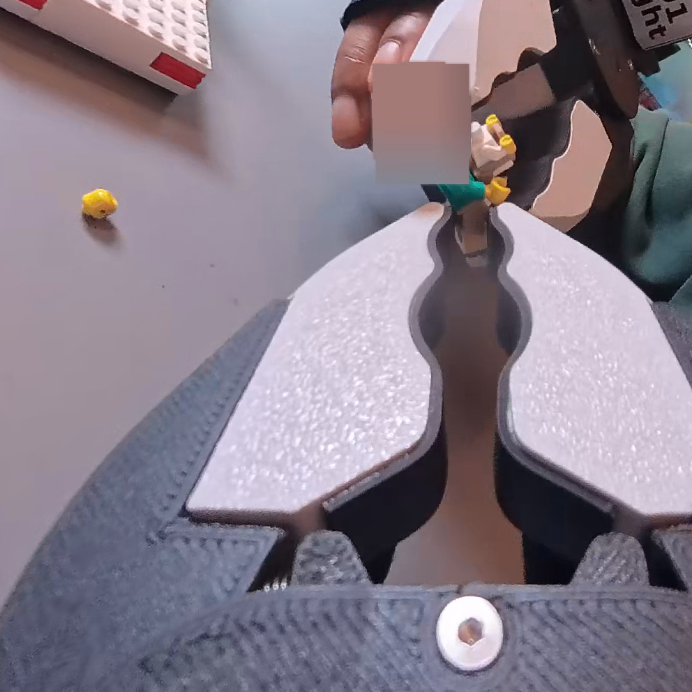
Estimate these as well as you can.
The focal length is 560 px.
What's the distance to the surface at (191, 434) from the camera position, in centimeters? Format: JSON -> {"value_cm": 8.1}
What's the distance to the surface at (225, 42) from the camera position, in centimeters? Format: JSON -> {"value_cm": 26.4}
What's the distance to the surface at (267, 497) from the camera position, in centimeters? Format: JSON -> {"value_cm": 7.3}
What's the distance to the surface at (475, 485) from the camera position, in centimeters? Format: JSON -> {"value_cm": 22.7}
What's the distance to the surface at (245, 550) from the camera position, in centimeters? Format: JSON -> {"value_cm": 6.8}
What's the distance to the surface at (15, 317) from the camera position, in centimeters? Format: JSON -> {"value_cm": 15.0}
